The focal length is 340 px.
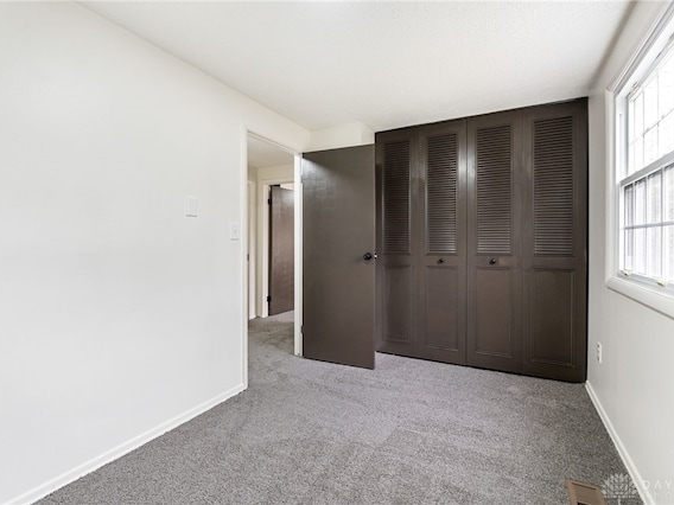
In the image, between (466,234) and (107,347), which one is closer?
(107,347)

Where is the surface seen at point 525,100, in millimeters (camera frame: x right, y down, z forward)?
(1470, -1187, 2556)

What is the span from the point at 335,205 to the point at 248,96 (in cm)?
112

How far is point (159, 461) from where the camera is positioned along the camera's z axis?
1.73 m

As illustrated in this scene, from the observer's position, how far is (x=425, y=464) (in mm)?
1630

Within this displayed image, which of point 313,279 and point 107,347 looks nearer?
point 107,347

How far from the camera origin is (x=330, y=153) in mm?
3103

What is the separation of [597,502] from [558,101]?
2.60 m

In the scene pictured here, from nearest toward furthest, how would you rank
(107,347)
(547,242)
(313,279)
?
(107,347)
(547,242)
(313,279)

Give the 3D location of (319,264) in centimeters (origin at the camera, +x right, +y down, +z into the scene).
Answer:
(-15, 12, 319)

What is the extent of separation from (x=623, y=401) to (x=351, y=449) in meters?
1.40

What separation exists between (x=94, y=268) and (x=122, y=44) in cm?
117

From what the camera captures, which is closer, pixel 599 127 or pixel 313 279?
pixel 599 127

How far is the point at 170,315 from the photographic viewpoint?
6.76ft

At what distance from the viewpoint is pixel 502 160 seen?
2.77 meters

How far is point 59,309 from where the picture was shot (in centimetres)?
159

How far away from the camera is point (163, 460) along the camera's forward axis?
5.71 ft

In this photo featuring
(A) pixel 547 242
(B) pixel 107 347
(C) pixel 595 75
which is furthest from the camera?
(A) pixel 547 242

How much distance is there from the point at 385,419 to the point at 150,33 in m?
2.56

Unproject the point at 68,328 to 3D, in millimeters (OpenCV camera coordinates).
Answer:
(-1232, 353, 1623)

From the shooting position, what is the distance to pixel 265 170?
16.4ft

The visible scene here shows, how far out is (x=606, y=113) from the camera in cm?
197

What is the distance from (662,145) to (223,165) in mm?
2441
